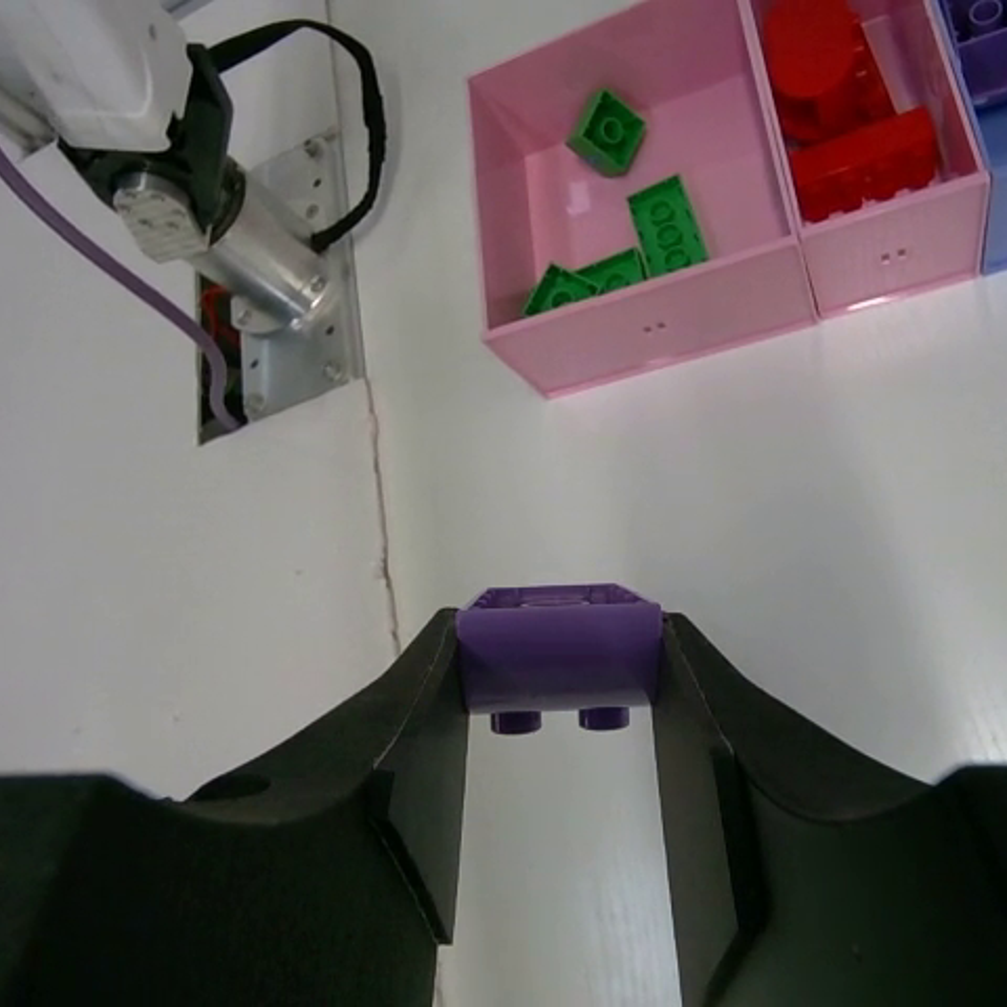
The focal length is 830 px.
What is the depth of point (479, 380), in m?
0.472
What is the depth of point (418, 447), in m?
0.476
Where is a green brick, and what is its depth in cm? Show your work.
Position in the image: (611, 131)
Opposite edges: (592, 167), (624, 103)
Apparent size = sqrt((624 - 592)**2 + (167 - 103)**2) = 72 px
Real size ~ 3.9 cm
Distance = focal length * real size / apparent size = 830 * 3.9 / 72 = 45.0 cm
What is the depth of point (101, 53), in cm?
35.0
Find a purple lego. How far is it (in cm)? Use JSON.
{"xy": [542, 649], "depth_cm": 13.2}
